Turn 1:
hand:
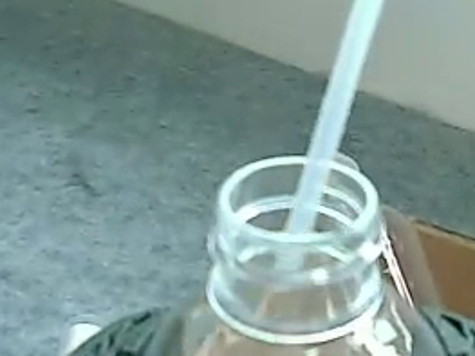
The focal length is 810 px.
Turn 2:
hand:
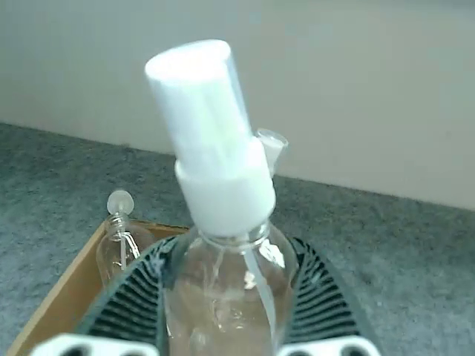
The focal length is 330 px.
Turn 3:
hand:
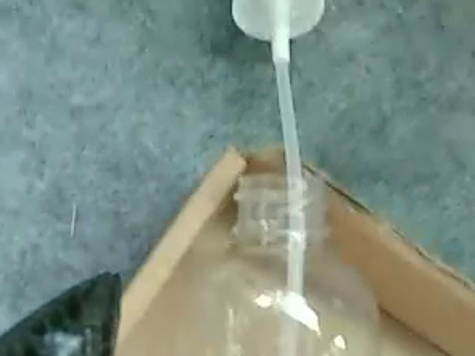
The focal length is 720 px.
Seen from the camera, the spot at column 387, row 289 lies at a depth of seven inches.
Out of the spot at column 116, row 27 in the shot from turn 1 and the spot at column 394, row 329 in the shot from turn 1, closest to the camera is the spot at column 394, row 329 in the shot from turn 1.
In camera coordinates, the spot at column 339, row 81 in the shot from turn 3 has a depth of eight inches.
